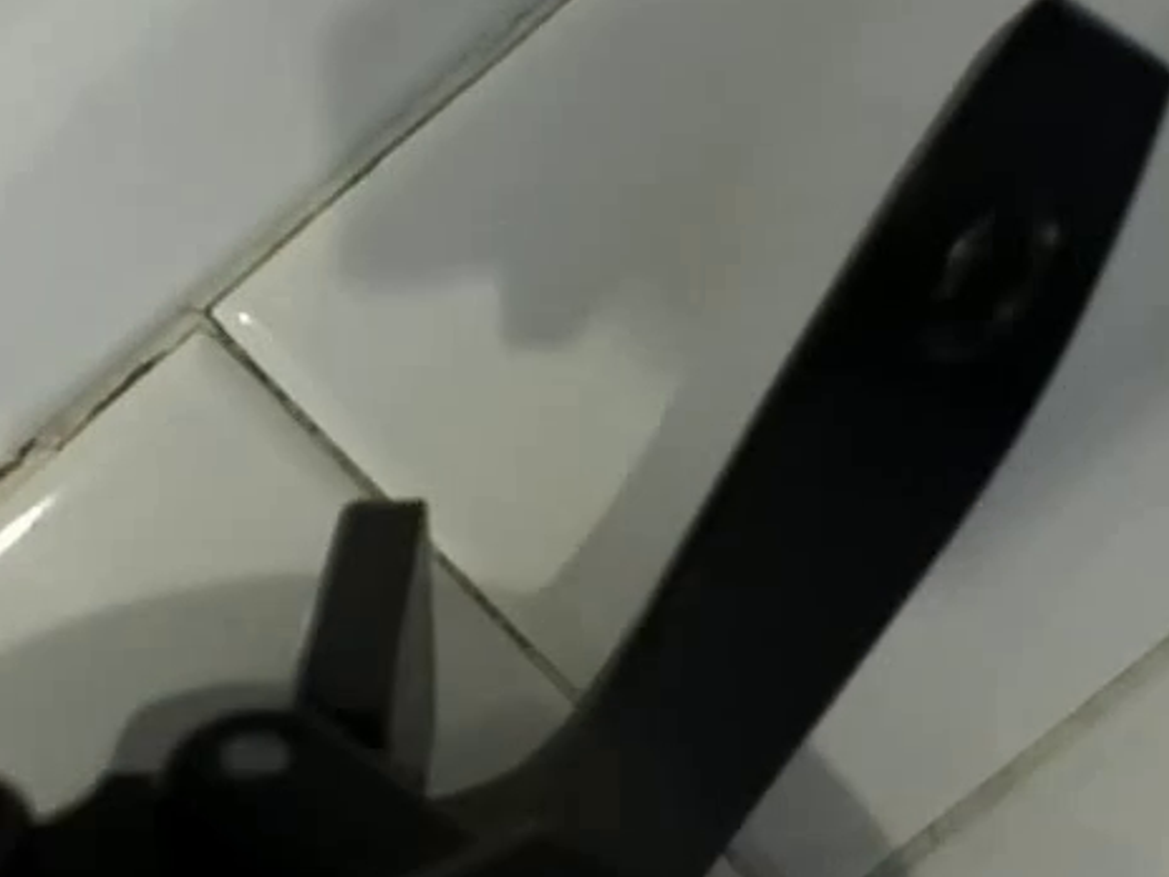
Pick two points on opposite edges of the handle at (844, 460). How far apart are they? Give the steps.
Real span ≈ 2.0 cm
Endpoints: (759, 403), (953, 534)
Span in pixels = sqrt((953 - 759)^2 + (534 - 403)^2) = 234 px
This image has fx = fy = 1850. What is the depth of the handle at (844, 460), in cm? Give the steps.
Distance from the camera = focal length * real span / span in pixels = 1850 * 2.0 / 234 = 15.8 cm
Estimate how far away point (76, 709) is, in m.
0.215
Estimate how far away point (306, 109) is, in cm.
19.8
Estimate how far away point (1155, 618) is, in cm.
22.9
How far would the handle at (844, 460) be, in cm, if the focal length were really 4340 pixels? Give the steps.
Distance from the camera = focal length * real span / span in pixels = 4340 * 2.0 / 234 = 37.1 cm
